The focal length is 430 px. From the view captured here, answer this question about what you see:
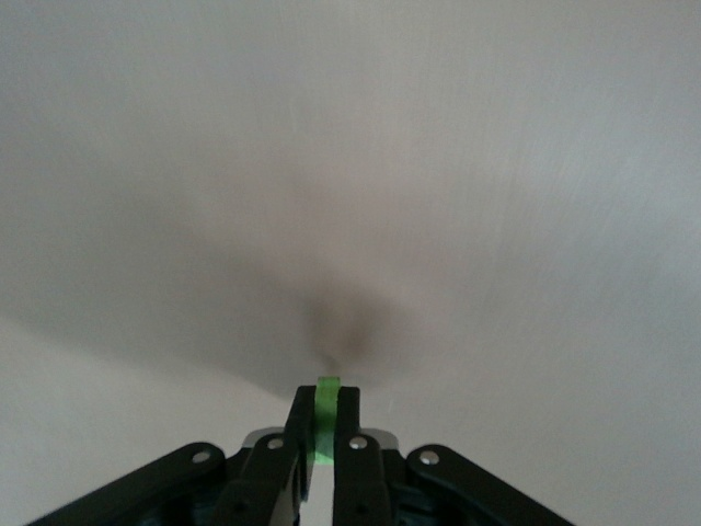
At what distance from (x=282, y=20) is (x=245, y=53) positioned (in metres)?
0.015

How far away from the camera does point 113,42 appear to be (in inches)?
5.22

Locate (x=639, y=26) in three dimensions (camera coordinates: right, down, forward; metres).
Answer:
(0.084, -0.071, 0.124)

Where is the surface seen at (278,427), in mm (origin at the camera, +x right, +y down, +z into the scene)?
(-28, 59, 156)

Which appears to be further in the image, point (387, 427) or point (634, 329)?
point (387, 427)

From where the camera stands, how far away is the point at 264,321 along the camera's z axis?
16.5 cm

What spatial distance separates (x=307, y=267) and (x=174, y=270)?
0.050m

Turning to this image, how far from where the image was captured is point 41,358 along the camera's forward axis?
176 mm

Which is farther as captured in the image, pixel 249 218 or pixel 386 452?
pixel 249 218

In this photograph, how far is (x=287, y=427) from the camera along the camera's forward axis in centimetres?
13.0

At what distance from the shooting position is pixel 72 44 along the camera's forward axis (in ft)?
0.438

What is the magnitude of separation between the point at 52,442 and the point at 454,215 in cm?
20.4

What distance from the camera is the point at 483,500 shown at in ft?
0.308

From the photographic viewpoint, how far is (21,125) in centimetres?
14.3

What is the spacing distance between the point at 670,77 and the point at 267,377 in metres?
0.173

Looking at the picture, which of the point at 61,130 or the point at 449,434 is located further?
the point at 449,434

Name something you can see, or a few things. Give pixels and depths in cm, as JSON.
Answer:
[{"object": "green letter", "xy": [325, 416], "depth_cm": 14.1}]

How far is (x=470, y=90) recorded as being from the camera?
13.2 cm
